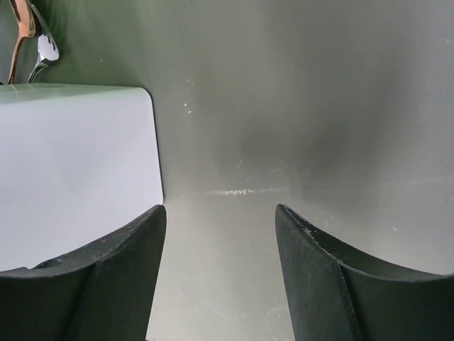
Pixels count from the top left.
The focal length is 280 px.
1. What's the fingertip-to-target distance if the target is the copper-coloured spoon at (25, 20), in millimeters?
That's about 219 mm.
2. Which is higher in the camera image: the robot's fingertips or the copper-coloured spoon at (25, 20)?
In the camera image, the copper-coloured spoon at (25, 20) appears higher than the robot's fingertips.
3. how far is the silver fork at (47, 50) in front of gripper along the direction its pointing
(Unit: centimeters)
The silver fork at (47, 50): 13.5 cm.
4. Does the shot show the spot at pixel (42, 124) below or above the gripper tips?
In the shot, the spot at pixel (42, 124) is above the gripper tips.
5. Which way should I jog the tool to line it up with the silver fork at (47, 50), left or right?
That's left.
